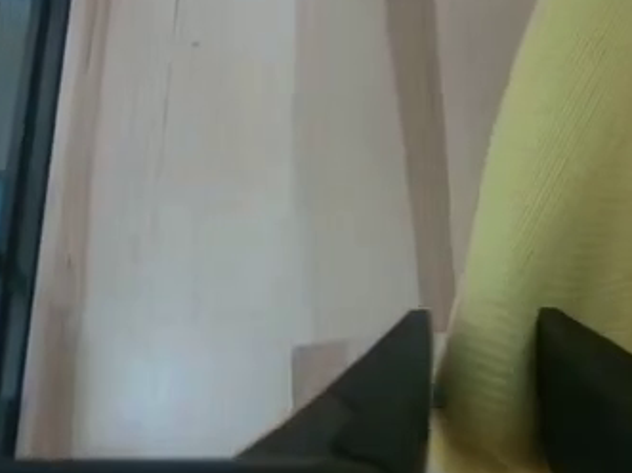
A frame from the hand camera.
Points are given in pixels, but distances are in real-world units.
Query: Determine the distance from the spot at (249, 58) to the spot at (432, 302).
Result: about 9 cm
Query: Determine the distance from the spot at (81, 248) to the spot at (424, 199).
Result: about 11 cm
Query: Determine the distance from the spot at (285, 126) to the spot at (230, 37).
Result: about 4 cm
